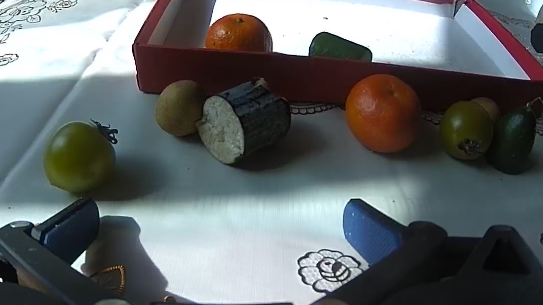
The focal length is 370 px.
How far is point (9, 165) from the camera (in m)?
0.178
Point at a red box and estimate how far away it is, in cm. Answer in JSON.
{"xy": [331, 84], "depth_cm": 21.2}
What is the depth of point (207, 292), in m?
0.127
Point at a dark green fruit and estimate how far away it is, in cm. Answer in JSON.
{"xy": [511, 139], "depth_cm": 16.6}
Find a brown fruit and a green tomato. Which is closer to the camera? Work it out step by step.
Brown fruit: pixel (180, 108), depth ≈ 18.9 cm
Green tomato: pixel (79, 157), depth ≈ 15.5 cm
Compare the depths: 15.5 < 18.9
Closer: green tomato
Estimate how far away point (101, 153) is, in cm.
16.1
